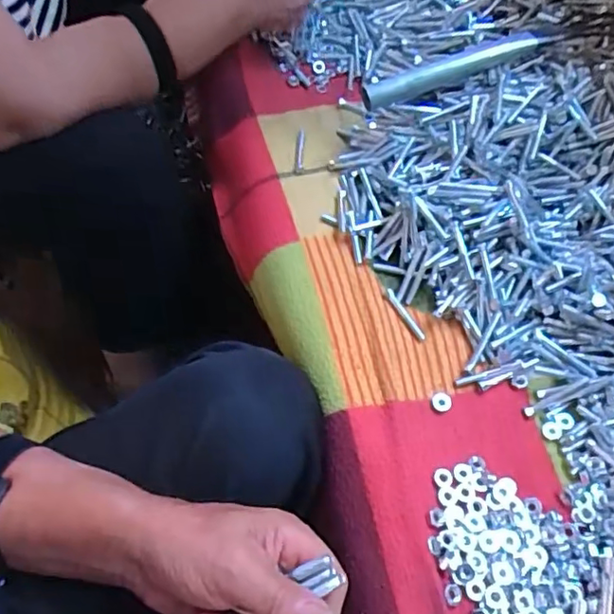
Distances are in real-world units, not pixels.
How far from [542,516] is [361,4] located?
614mm

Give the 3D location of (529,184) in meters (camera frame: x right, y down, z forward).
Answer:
(0.211, -0.116, 0.552)

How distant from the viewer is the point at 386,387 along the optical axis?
47.7 cm

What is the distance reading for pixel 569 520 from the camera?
42.2 centimetres

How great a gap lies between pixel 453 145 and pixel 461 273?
0.123m

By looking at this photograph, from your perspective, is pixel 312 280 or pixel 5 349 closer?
pixel 312 280

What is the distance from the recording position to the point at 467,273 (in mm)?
515

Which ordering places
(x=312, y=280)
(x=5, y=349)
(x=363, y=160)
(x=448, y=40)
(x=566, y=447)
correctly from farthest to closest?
(x=5, y=349) > (x=448, y=40) > (x=363, y=160) > (x=312, y=280) > (x=566, y=447)

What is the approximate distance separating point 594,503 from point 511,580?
3.55 inches

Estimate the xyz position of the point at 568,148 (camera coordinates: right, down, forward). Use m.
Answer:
(0.254, -0.154, 0.563)

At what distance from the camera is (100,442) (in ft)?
1.310

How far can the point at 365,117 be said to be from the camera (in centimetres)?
64.2

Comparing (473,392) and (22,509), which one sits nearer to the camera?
(22,509)

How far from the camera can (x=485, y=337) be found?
497 mm

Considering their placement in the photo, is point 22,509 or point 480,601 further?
point 480,601

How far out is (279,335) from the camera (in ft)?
1.724

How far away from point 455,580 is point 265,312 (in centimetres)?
27.6

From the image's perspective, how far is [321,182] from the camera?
2.018ft

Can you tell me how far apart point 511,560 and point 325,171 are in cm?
40.0

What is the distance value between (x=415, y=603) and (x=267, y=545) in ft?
0.408

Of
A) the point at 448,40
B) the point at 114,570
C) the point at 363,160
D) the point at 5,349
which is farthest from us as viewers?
the point at 5,349

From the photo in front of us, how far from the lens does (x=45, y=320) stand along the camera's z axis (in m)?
0.906

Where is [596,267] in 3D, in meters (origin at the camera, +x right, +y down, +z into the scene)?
(0.252, -0.034, 0.500)
